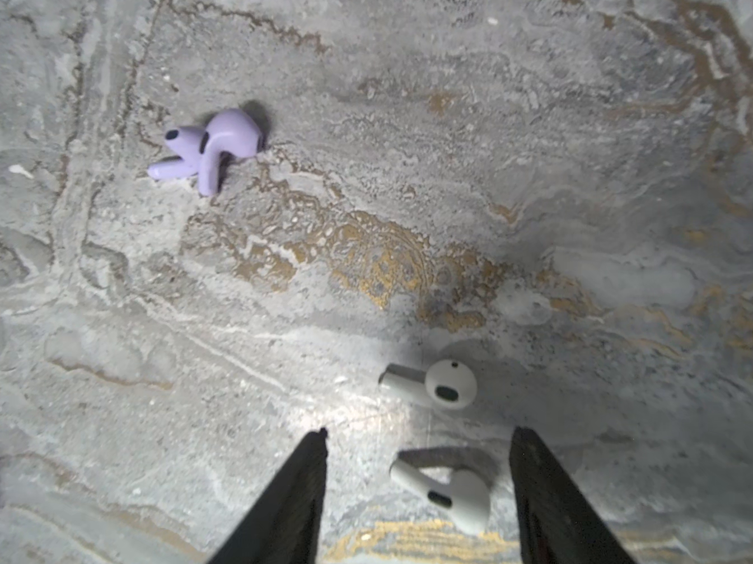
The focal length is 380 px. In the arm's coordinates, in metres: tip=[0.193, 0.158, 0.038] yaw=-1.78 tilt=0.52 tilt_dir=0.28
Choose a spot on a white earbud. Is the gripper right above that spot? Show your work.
White earbud: at (448, 386)
Spot straight below the gripper: (438, 402)
Gap right in the image ~ 0.003 m
Gap up in the image ~ 0.006 m
Image right, in the arm's axes = (cos(yaw), sin(yaw)) = (cos(-1.78), sin(-1.78)) = (-0.208, -0.978)
Image up, in the arm's axes = (-sin(yaw), cos(yaw)) = (0.978, -0.208)
Move = gap right * image right + gap up * image up = 0.003 * (-0.208, -0.978) + 0.006 * (0.978, -0.208) = (0.005, -0.004) m
Target = tip + move = (0.193, 0.158) + (0.005, -0.004) = (0.198, 0.154) m
Length of the move = sqrt(0.005**2 + (-0.004)**2) = 0.006 m
Lined up (within 0.02 m)? 0.006 < 0.02, so yes
